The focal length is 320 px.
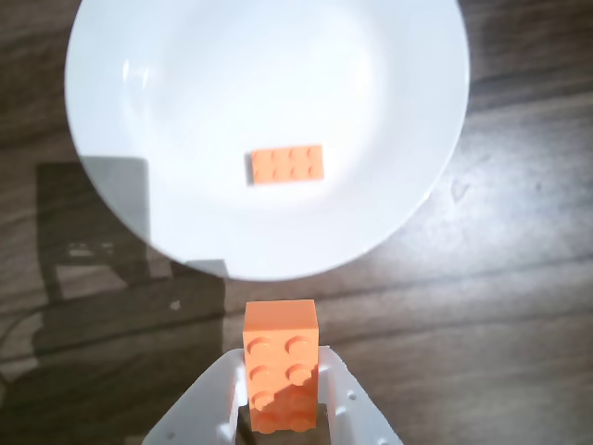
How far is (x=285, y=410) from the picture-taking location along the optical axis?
4.10 inches

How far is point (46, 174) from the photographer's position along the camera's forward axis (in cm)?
18.6

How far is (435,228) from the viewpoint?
0.572 ft

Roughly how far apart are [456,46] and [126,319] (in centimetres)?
21.8

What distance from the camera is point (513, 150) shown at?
0.173 m

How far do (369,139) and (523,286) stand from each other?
0.114 metres

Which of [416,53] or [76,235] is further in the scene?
[76,235]

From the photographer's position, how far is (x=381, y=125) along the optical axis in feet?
0.540

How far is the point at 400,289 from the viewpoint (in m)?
0.175

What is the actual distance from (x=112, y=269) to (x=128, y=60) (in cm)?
11.3

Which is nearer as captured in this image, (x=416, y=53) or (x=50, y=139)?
(x=416, y=53)

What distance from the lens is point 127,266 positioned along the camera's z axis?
18.5 cm

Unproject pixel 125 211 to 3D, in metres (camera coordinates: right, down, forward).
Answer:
(-0.070, -0.015, 0.155)

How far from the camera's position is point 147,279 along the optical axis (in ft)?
0.603

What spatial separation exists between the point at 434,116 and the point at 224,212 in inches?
4.38

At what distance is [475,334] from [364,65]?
0.154 metres

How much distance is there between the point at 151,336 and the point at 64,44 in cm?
17.6

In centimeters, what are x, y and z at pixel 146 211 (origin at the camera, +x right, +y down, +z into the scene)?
(-6.1, -1.5, 15.7)

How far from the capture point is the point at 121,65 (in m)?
0.168

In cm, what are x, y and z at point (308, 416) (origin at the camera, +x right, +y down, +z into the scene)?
(1.2, 5.7, 10.5)
